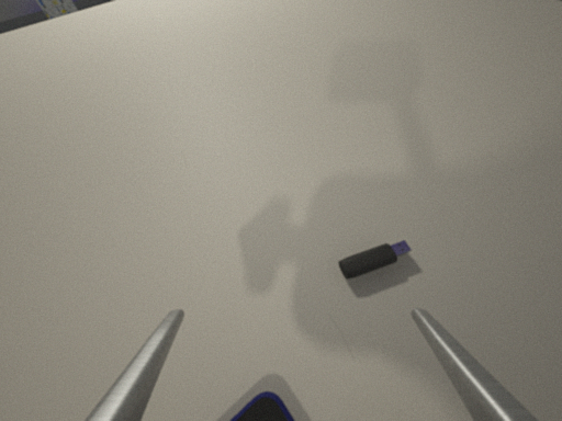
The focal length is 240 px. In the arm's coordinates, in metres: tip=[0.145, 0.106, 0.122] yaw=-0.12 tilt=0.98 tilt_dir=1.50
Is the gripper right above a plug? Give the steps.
Plug: pixel (372, 259)
Going straight down, the gripper lands at: (298, 326)
Offset right in the image: about 0.051 m
Offset up in the image: about 0.038 m
Image right, in the arm's axes = (cos(yaw), sin(yaw)) = (cos(-0.12), sin(-0.12)) = (0.993, -0.120)
Image up, in the arm's axes = (-sin(yaw), cos(yaw)) = (0.120, 0.993)
Move = offset right * image right + offset up * image up = 0.051 * (0.993, -0.120) + 0.038 * (0.120, 0.993) = (0.055, 0.032) m
Target = tip + move = (0.145, 0.106) + (0.055, 0.032) = (0.200, 0.138) m
Distance to move = sqrt(0.055^2 + 0.032^2) = 0.064 m
Lined up (within 0.02 m)? 0.064 >= 0.02, so no
